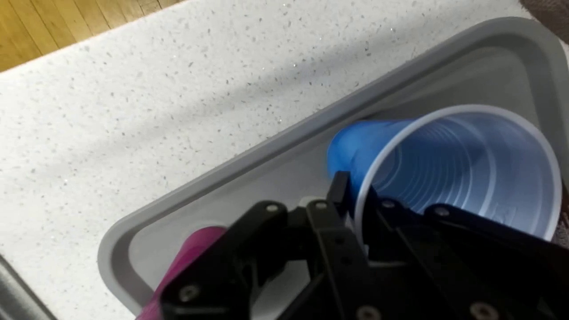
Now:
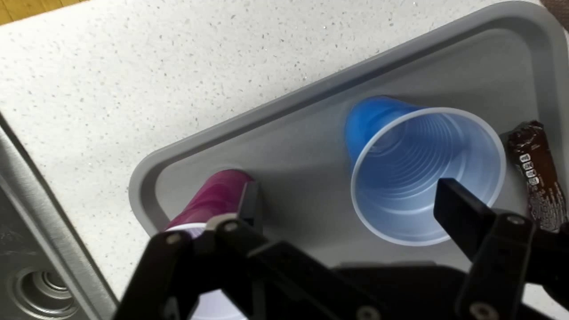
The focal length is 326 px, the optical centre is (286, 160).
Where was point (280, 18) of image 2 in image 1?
[244, 61]
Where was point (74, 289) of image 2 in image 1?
out of view
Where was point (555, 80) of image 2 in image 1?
[557, 95]
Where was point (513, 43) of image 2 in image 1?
[506, 60]
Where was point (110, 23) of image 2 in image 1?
[53, 86]
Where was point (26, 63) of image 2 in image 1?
out of view
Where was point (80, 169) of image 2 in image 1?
[42, 243]
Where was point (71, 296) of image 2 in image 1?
out of view
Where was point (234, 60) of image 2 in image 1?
[198, 110]
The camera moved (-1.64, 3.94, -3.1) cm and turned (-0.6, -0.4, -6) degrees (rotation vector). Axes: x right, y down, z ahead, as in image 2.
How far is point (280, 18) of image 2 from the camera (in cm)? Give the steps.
Match in image 1: (244, 61)
Lens distortion: small
With the camera's turn undone = (244, 61) rotated by (0.6, 0.4, 6) degrees = (257, 54)
Parallax in y = 54 − 18 = 36 px
Pixels from centre = 54 − 160 = -106 px
Depth = (focal length × move down − pixels from centre × move ahead) ÷ parallax = (326 × 3.94 − (-106) × (-3.1)) ÷ 36 = (1284.44 − 328.6) ÷ 36 = 955.84 ÷ 36 = 26.6 cm
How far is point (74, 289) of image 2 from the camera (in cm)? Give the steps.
Match in image 1: out of view, so can't triangulate
Depth ≈ 36.3 cm
